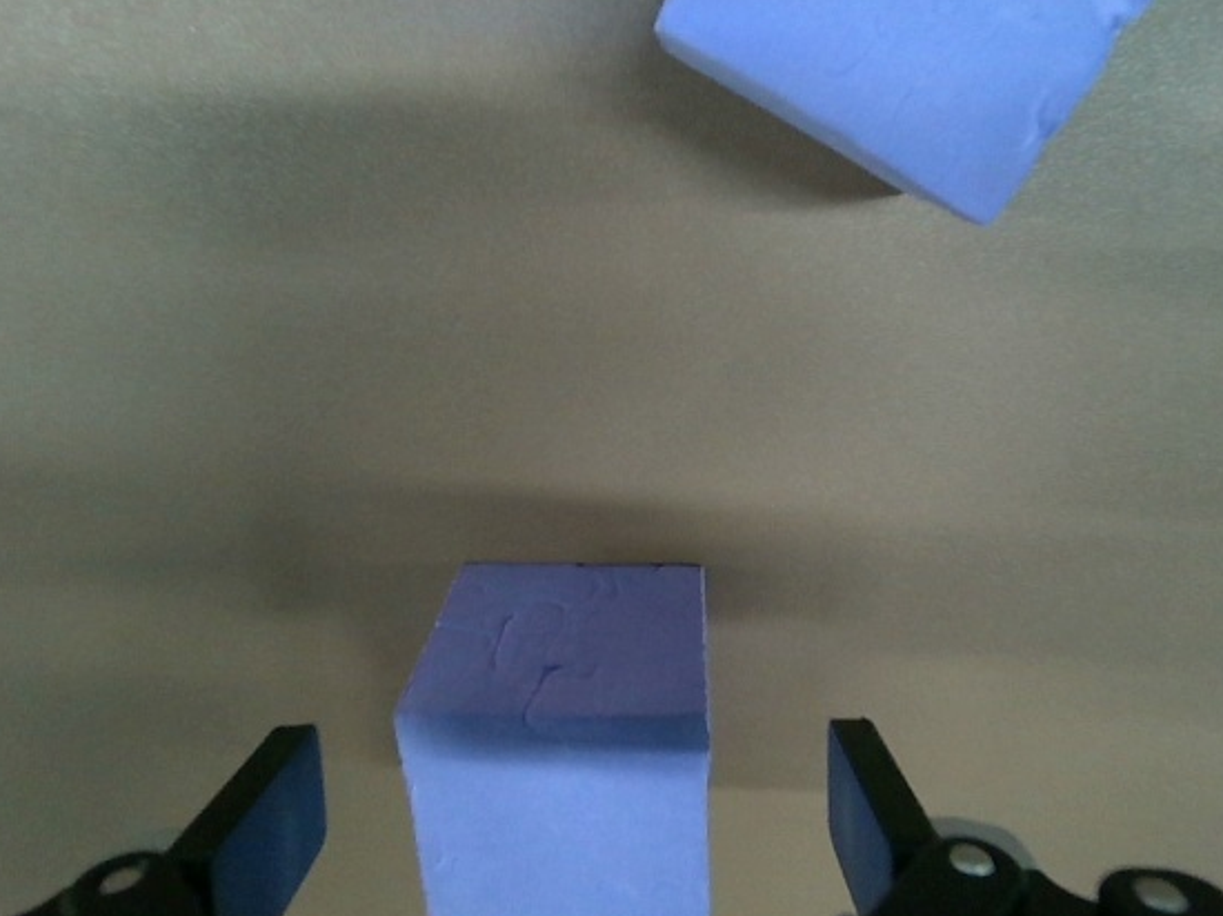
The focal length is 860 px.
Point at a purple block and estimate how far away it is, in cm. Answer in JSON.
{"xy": [552, 710], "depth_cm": 16.4}
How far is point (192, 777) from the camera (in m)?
0.251
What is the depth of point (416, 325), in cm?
20.1
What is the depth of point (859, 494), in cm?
20.8
